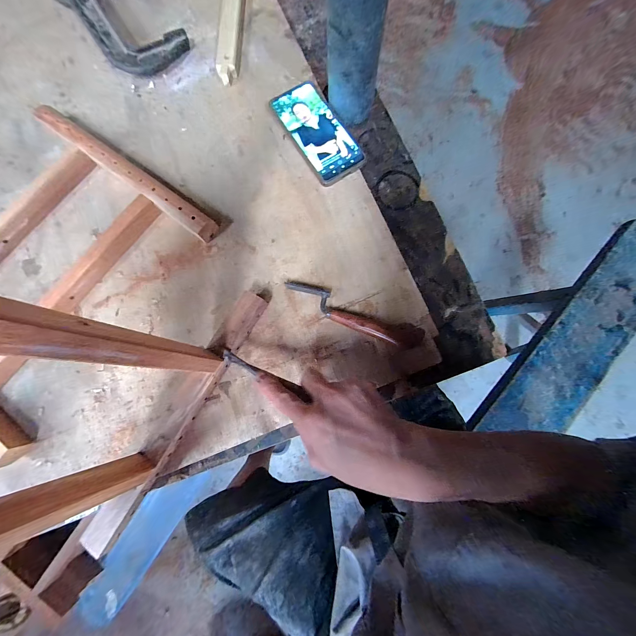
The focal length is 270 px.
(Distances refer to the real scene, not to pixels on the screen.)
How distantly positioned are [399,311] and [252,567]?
518 millimetres

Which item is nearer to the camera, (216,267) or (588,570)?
(588,570)

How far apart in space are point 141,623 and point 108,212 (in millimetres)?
1309

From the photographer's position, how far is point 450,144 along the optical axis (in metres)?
1.216

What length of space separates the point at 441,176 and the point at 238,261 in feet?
4.047

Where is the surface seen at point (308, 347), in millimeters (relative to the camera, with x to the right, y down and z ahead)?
(-13, 39, 357)

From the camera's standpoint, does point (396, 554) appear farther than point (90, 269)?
No

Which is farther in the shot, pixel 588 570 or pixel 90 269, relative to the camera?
pixel 90 269

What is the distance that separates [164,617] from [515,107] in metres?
2.528

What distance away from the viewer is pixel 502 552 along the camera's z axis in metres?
0.201

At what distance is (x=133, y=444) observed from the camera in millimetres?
339

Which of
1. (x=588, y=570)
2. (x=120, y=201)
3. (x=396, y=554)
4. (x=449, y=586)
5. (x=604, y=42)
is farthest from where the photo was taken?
(x=604, y=42)

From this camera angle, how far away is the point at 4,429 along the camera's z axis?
0.325 meters

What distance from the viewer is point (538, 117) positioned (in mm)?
1202

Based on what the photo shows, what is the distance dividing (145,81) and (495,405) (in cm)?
86.6

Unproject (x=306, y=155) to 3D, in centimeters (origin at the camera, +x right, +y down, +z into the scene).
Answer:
(-1.7, -24.0, 40.1)

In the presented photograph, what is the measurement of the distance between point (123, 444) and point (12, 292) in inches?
10.58

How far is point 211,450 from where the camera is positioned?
33.5 cm

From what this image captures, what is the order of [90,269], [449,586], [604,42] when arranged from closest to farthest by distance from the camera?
[449,586] < [90,269] < [604,42]

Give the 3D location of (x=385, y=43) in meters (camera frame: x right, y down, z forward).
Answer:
(0.312, -1.276, 1.260)

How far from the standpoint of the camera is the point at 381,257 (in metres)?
0.376

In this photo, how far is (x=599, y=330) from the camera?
1.906ft

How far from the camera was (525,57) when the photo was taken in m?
1.255
